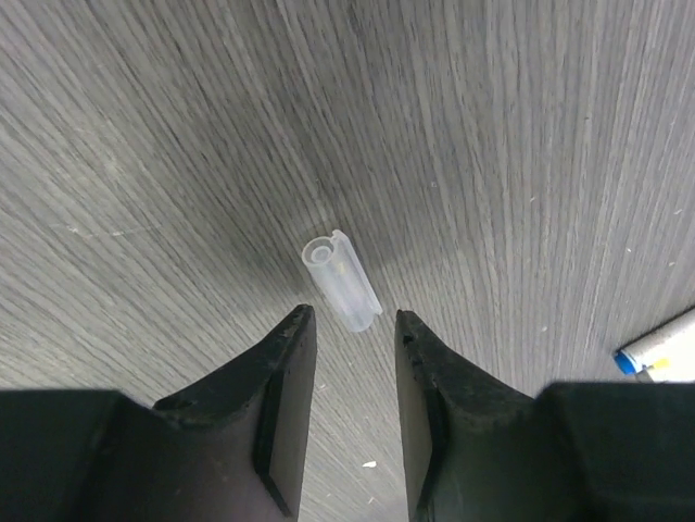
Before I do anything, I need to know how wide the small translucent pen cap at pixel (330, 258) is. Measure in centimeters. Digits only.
1.5
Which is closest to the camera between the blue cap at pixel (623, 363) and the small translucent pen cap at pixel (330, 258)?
small translucent pen cap
